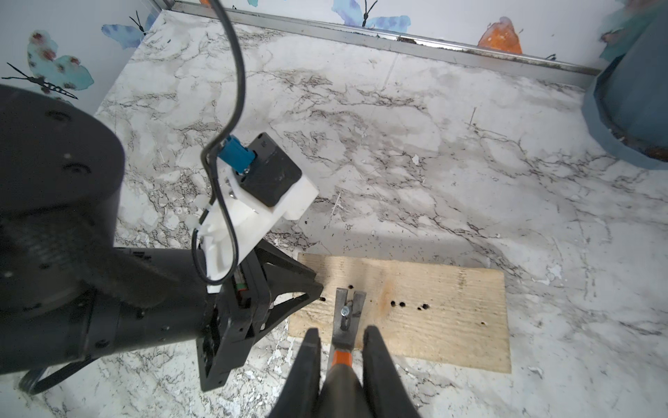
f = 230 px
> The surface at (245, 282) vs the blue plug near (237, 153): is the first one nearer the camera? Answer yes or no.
no
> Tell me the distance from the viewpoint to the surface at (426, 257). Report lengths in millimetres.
264 mm
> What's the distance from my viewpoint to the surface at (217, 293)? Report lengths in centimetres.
14.3 cm
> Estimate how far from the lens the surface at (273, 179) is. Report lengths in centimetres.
13.3 cm
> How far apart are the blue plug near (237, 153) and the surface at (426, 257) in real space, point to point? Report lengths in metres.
0.223 m
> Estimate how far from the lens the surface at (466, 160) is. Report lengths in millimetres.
283 mm
